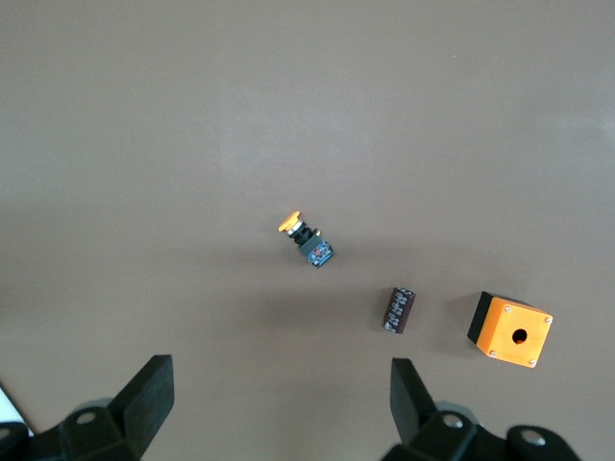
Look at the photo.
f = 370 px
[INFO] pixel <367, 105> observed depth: 20.3 in.
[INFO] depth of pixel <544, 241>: 21.5 in.
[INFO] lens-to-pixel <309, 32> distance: 19.7 in.
